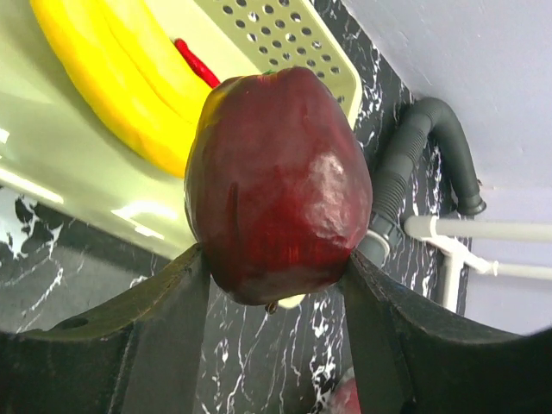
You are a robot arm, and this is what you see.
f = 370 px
If the dark red apple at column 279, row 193 were moved halfway toward the yellow banana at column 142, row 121, would it then be left of the yellow banana in the camera's view?
Answer:
no
If the yellow banana were pushed directly away from the centre of the photo, which way would it move in the image, right or left?
Answer:
left
A rope from the camera is just long enough to reach the dark red apple. Would it reach the yellow banana too?
Answer:
no
To crop the yellow banana out of the photo while keeping the dark red apple, which edge should you trim from: bottom or top?
Answer:
top
